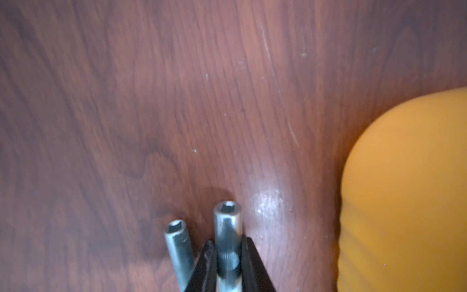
Guess how far the silver socket located at (x=227, y=221) is from the lens.
[a] 3 inches
[b] 6 inches
[c] 11 inches
[d] 20 inches
a
Which one, up or down in the camera frame, makes the tool point straight at the silver socket located at (x=227, y=221)?
[a] down
[b] up
b
